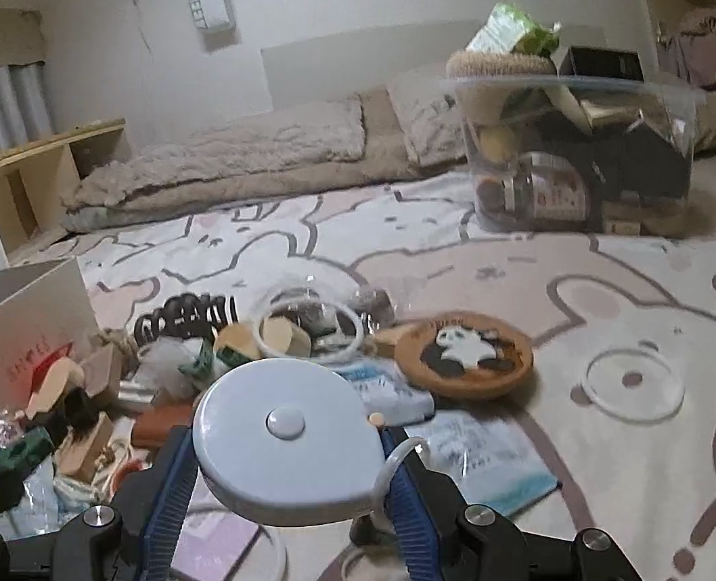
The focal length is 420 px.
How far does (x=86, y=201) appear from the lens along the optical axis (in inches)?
37.46

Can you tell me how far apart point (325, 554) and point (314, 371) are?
11.1 centimetres

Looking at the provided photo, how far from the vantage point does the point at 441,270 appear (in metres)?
0.46

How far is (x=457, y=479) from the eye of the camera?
0.18 meters

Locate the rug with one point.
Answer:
(656, 472)

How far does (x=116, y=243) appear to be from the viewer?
2.572 ft

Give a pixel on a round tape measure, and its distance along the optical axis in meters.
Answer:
(285, 444), 0.103 meters

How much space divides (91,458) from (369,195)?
2.092 feet

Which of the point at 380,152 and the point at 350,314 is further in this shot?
the point at 380,152

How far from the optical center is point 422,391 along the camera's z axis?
24.8cm

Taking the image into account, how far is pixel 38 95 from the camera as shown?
1.12 meters

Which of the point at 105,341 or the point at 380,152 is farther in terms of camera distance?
the point at 380,152

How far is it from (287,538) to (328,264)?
1.223ft

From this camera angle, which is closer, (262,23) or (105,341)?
(105,341)

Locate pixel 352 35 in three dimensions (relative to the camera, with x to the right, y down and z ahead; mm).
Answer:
(14, -797, 1133)

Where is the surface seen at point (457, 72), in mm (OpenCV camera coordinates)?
(138, -281, 478)

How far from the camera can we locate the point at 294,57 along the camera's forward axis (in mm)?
1173

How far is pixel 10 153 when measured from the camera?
29.56 inches

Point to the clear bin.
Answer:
(583, 153)

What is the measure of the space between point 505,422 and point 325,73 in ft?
4.06
